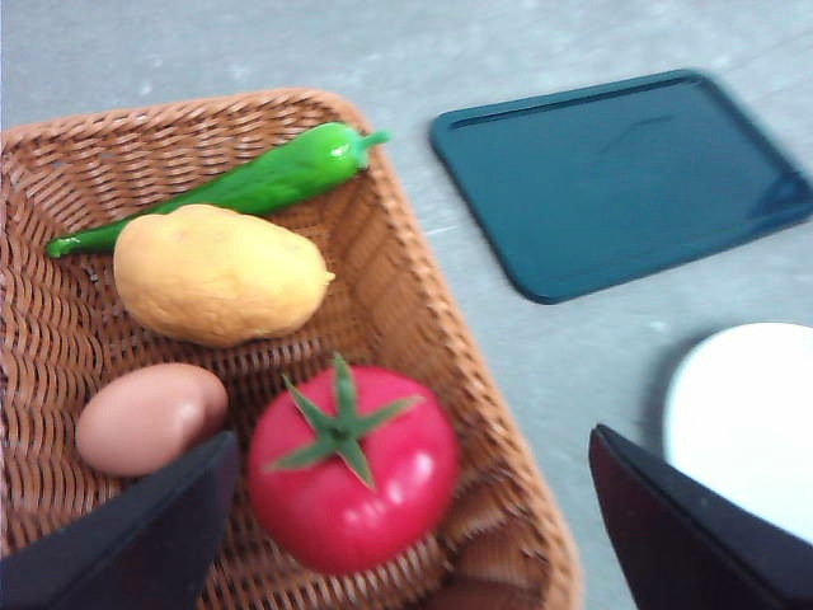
Please say if the yellow lemon-shaped fruit near 210,276 is on the left or right of the tool.
A: left B: right
A
how far sideways is the green pepper near 325,155 from the tool tip
A: right: 46 mm B: left: 46 mm
B
Along the gripper's pointing direction, how far is the fingertip plane from the yellow lemon-shaped fruit near 210,276?
A: 369 mm B: 221 mm C: 133 mm D: 615 mm
C
State the lateral offset of the white plate near 738,418 with respect to the gripper tips.
A: left: 179 mm B: right: 179 mm
B
